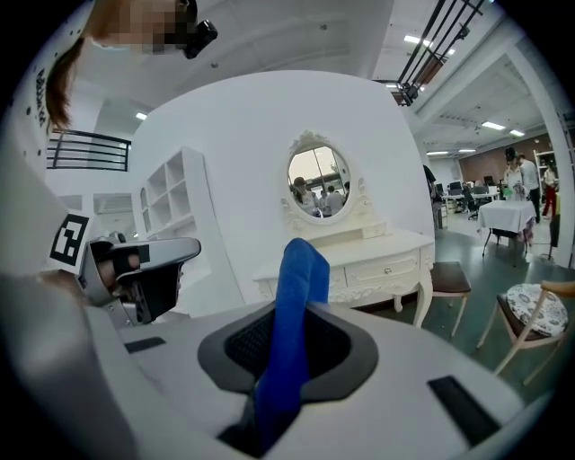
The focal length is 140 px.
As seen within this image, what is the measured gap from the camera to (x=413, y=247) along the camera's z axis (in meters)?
0.510

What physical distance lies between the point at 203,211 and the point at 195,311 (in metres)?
0.824

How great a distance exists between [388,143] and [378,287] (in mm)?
1043

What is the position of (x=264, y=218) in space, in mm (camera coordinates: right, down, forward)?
(-211, -123, 1103)

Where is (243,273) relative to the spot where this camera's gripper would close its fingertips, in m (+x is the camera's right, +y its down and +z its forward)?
(-0.455, 0.338, 1.154)

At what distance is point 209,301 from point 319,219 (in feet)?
3.557

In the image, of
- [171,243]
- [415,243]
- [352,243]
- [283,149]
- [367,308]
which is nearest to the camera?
[171,243]

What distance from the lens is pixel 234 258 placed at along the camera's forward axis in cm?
125.2

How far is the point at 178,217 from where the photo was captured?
1.082 metres

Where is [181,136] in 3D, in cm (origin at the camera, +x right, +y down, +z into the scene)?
(-127.5, -115.1, 113.8)

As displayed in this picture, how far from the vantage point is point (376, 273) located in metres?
0.593

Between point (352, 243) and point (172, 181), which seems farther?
point (172, 181)

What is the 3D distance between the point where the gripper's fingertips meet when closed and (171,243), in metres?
0.145

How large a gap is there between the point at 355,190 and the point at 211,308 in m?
1.444

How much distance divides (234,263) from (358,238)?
3.684 ft

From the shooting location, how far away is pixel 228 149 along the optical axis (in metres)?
1.066

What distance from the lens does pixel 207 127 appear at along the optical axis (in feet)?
3.477

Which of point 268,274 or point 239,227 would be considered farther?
point 239,227

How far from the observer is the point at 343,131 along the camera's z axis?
848mm

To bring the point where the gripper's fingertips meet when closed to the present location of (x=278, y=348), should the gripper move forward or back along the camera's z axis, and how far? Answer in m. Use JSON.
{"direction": "back", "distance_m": 0.026}

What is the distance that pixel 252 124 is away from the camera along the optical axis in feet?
3.197

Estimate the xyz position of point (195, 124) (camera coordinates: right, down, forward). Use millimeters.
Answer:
(-1049, -1211, 1077)

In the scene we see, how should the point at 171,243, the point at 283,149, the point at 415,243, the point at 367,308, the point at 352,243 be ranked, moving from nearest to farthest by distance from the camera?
the point at 171,243, the point at 415,243, the point at 352,243, the point at 283,149, the point at 367,308

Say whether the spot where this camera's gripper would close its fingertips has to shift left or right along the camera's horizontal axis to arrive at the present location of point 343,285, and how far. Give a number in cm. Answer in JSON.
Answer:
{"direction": "right", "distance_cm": 28.4}

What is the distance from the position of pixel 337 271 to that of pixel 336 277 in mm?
30

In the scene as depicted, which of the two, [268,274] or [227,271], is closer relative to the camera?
[268,274]

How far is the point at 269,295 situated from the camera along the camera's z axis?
736 millimetres
